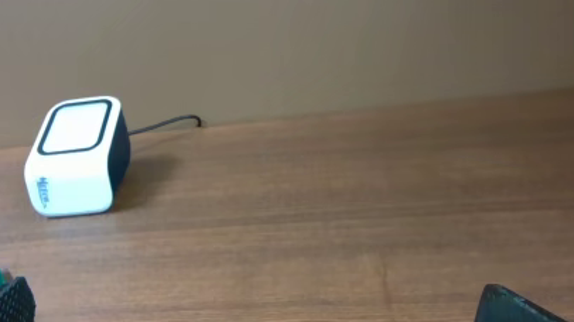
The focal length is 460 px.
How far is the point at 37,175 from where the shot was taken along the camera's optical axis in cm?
44.5

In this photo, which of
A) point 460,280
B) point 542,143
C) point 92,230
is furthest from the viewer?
point 542,143

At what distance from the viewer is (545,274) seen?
0.34 metres

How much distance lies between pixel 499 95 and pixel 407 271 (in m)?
0.36

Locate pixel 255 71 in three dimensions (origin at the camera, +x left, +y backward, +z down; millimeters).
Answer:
(43, -596, -118)

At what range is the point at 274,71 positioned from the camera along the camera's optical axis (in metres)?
0.60

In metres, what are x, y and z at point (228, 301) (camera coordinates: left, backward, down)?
(0.044, -0.345, 0.105)

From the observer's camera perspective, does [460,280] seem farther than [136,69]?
No

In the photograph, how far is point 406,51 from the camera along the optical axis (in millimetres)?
587

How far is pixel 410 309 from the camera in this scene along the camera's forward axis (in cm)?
32.4

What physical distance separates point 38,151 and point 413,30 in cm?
45.7

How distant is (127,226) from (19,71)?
0.31m

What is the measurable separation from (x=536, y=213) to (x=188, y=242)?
29.8cm

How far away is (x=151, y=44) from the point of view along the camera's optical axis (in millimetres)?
573

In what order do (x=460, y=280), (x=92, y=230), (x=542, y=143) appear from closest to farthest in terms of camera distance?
(x=460, y=280), (x=92, y=230), (x=542, y=143)

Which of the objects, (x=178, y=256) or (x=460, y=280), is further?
(x=178, y=256)

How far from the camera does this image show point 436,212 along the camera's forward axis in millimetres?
415

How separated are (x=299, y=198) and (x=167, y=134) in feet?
0.82

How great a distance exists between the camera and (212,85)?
603 millimetres

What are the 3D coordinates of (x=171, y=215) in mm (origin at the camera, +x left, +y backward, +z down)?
(115, -452, 54)

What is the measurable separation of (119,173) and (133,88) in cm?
16.4

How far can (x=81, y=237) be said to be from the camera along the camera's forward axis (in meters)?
0.43
